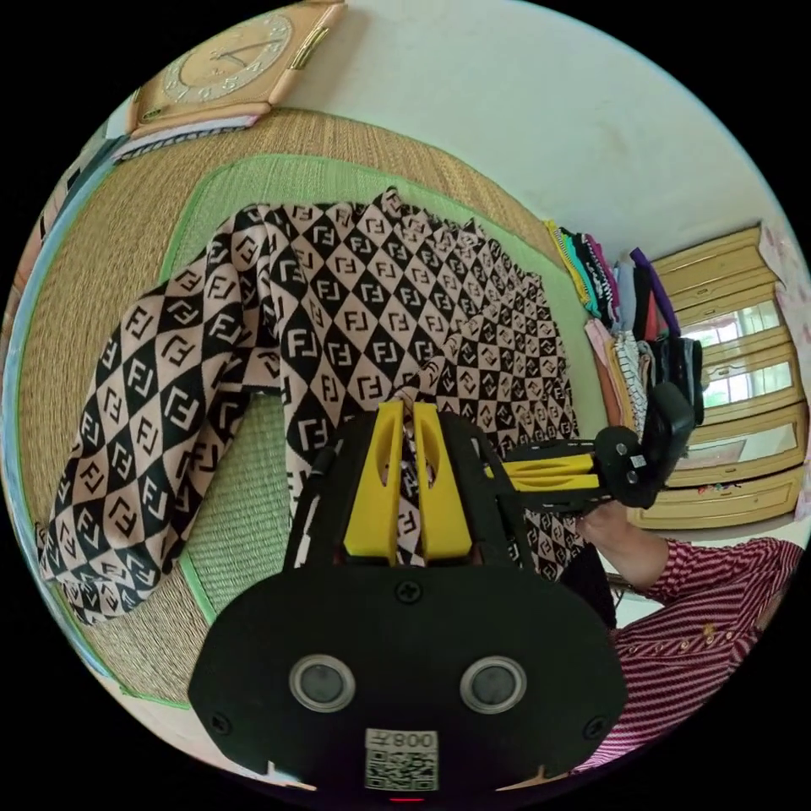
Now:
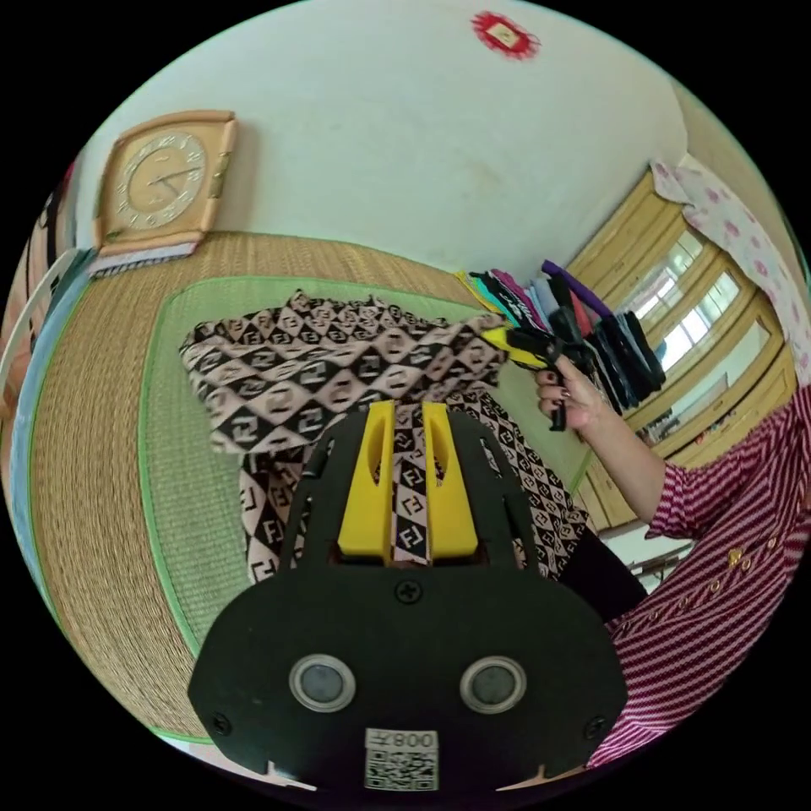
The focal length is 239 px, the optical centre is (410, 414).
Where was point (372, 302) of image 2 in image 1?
[472, 227]
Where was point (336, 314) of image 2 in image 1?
[432, 231]
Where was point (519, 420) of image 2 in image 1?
[577, 410]
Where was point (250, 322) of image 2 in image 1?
[324, 213]
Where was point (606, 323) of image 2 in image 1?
[673, 339]
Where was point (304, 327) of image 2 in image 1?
[392, 237]
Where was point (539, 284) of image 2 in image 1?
[624, 268]
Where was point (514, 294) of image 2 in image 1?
[602, 270]
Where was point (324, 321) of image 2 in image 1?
[417, 236]
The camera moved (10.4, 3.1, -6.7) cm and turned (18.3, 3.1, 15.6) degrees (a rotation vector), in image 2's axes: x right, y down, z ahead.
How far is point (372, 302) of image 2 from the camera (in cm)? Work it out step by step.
In image 1: (472, 227)
Lens distortion: too large to triangulate
Depth by eye ≈ 51.9 cm
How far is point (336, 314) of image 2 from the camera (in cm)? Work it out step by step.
In image 1: (432, 231)
Lens distortion: too large to triangulate
Depth by eye ≈ 45.5 cm
